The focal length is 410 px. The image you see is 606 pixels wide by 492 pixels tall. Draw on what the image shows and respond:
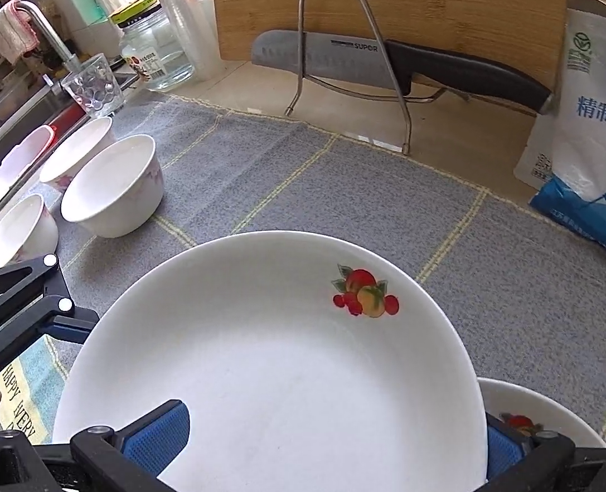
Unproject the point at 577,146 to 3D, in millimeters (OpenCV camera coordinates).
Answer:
(177, -73, 226)

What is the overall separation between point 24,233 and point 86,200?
0.109 metres

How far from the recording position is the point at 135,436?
0.095 metres

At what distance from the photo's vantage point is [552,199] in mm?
245

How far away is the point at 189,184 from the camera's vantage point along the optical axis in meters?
0.394

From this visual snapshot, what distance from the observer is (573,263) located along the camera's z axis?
0.750 ft

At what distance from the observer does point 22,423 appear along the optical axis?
276 mm

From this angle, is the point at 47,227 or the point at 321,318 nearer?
the point at 321,318

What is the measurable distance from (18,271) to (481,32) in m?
0.327

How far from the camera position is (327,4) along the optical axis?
31.9 cm

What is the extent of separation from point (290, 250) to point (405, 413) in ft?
0.242

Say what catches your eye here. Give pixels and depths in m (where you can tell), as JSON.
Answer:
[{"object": "knife", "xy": [394, 61], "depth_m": 0.299}, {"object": "grey mat", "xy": [338, 179], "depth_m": 0.336}, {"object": "glass", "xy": [93, 84]}, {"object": "flat dish", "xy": [18, 165]}, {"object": "wire stand", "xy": [354, 40]}]

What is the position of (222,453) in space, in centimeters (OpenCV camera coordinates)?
(-3.2, 7.9, 14.4)

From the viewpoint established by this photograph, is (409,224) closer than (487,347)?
No

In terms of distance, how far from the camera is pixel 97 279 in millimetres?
354

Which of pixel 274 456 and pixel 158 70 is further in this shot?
pixel 158 70

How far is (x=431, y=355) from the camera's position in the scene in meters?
0.126

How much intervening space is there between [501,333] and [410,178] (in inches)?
5.70
